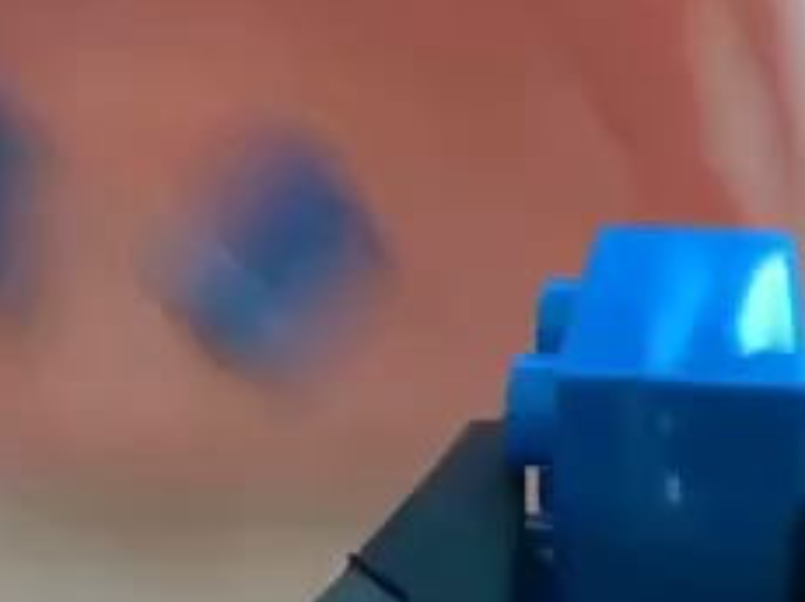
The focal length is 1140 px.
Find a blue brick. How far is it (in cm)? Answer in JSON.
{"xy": [656, 477], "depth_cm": 8.2}
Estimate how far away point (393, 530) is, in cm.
8.3
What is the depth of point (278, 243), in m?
0.37
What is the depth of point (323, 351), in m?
0.35
